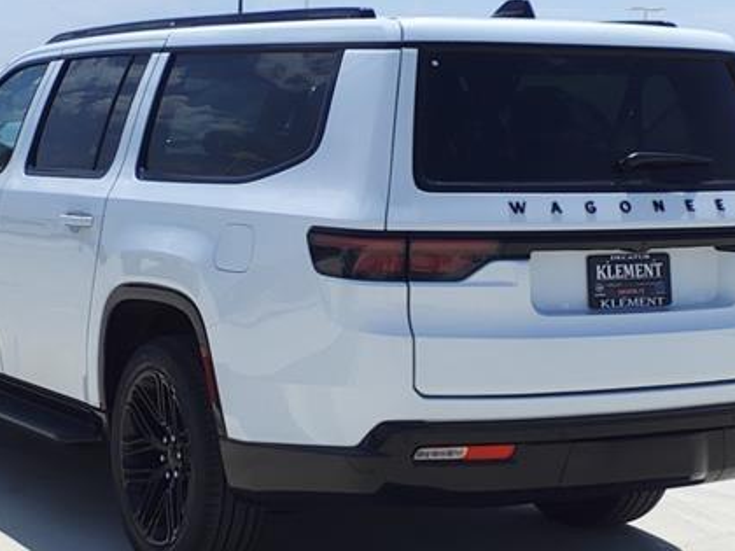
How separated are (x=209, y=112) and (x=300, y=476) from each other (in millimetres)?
1349

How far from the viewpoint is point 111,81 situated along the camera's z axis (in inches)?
211

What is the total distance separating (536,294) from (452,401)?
1.32 ft

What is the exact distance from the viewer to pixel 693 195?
4371mm

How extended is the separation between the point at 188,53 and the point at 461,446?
1.86 meters

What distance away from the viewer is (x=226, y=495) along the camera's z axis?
4.46 meters

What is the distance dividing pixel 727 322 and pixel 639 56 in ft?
2.90

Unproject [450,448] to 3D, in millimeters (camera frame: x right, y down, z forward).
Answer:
(232, 483, 3947)

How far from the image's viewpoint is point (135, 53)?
5251 millimetres

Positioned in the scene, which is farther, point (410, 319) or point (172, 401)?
point (172, 401)

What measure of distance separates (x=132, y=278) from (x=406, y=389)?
1262mm

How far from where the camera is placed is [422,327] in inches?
154

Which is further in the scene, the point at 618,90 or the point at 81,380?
the point at 81,380

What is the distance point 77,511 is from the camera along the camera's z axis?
5.59m

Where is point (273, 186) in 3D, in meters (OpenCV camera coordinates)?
(-0.28, -0.27, 4.27)

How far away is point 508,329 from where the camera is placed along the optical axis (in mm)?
3977

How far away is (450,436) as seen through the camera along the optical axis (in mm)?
3924

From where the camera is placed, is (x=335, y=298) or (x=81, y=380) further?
(x=81, y=380)

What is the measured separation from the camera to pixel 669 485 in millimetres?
4263

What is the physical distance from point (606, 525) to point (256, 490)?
6.12 ft

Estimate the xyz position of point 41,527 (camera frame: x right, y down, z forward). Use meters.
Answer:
(-1.24, 0.96, 5.35)
